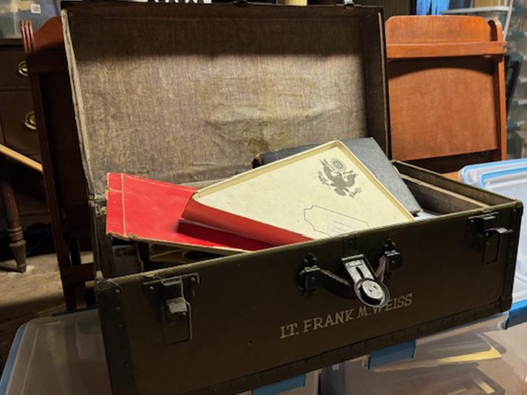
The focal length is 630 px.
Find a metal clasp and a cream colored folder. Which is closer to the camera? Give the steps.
Metal clasp: at (173, 306), depth: about 92.6 cm
Cream colored folder: at (300, 199), depth: about 115.1 cm
Depths: 92.6 < 115.1
Closer to the camera: metal clasp
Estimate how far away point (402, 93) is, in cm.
170.6
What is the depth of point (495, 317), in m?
1.244
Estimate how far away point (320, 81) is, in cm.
153.4
